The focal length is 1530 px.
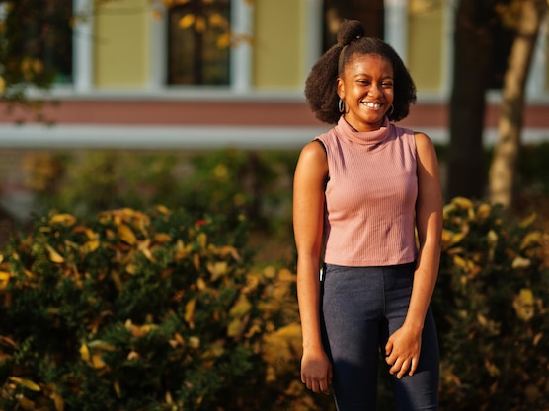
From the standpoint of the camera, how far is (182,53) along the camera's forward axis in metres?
25.8

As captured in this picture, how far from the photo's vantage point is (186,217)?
7506mm

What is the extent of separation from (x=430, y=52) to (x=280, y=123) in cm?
272

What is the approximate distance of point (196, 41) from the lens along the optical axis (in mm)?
25744

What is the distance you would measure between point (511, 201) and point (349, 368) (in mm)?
12544

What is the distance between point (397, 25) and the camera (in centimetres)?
2492

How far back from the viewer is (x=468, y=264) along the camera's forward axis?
7.30m

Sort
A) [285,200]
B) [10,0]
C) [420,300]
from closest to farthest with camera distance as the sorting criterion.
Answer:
[420,300] → [10,0] → [285,200]

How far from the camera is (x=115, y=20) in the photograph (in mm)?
24954

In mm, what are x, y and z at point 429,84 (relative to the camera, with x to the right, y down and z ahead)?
(2564, -2015, 25404)

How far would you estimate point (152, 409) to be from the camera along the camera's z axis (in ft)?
21.2

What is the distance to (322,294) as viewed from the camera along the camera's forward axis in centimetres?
514

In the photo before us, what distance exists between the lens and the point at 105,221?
7248mm

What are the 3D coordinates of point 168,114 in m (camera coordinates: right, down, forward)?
(-1.75, -1.50, 25.28)

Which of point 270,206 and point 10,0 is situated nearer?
point 10,0

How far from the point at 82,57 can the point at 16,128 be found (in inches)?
64.3

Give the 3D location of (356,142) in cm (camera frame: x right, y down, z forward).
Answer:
(27, -21, 507)

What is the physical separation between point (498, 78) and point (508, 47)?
14033 millimetres

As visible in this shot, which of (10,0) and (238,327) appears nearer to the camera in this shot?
(238,327)

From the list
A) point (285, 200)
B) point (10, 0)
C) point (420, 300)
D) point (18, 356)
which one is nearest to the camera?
point (420, 300)

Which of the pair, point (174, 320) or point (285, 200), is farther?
point (285, 200)

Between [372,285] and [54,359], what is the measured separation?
226 cm

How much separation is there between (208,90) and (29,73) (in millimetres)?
12483
